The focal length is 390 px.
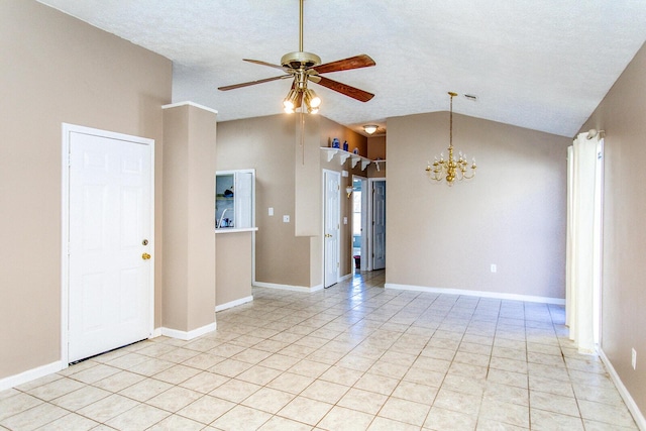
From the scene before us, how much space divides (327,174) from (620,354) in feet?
15.4

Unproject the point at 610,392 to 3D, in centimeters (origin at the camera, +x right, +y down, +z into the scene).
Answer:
(212, 130, 287)

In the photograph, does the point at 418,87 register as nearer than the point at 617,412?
No

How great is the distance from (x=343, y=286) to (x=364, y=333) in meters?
2.63

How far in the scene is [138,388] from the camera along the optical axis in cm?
289

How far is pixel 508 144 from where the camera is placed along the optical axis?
5.83 metres

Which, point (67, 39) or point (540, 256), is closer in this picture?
point (67, 39)

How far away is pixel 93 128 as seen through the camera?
11.2 ft

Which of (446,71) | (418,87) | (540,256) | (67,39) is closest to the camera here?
(67,39)

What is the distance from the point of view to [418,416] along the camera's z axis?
252 cm

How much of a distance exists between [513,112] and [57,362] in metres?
5.52

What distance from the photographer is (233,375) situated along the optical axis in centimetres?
312

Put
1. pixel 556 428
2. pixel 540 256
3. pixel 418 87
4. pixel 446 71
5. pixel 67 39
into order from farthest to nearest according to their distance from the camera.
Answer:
pixel 540 256 → pixel 418 87 → pixel 446 71 → pixel 67 39 → pixel 556 428

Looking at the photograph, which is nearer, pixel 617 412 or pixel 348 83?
pixel 617 412

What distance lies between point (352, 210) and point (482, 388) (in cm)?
507

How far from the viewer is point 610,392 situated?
9.43ft

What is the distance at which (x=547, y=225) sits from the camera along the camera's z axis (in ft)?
18.4

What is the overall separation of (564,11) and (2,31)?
373 cm

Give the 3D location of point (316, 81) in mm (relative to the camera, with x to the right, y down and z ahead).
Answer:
(-52, -1060, 3076)

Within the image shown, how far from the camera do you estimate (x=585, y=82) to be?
3.24 metres

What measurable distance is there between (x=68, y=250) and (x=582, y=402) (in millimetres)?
4099

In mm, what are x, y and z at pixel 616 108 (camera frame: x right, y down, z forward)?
(2330, -850, 3096)

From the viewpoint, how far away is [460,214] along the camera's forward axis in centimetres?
612
